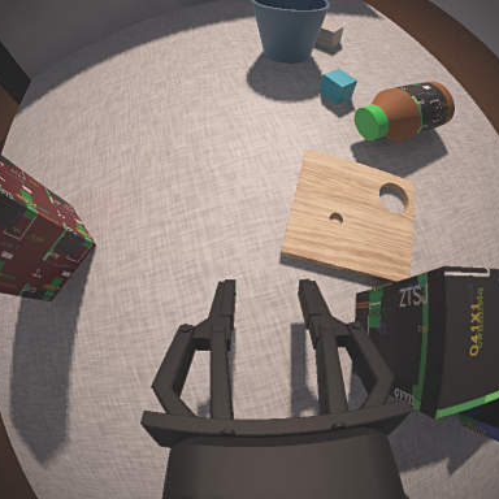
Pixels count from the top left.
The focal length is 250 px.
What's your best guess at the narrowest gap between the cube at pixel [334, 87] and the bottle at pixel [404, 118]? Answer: 1.1 inches.
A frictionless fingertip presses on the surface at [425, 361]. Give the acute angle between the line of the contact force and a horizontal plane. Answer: 0 degrees.
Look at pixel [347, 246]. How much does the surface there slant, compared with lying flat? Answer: 0 degrees.
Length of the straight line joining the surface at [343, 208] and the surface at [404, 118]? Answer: 3.9 inches.
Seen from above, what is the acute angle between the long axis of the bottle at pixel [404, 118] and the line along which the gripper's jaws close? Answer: 28 degrees.
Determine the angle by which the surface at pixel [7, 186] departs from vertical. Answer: 0 degrees.
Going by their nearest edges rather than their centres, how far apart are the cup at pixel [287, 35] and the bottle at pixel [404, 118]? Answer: 4.0 inches.
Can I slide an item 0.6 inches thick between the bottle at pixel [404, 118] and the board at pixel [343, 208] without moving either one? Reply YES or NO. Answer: YES.
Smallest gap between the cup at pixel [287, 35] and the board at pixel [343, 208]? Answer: 5.5 inches.
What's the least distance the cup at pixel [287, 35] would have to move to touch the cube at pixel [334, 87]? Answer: 2.0 inches.
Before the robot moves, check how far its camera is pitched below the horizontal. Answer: 75 degrees.
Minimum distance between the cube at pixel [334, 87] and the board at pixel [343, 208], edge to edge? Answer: 3.0 inches.
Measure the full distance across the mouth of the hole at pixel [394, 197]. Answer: 1.1 inches.
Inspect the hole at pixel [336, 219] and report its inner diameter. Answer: 0.4 inches.
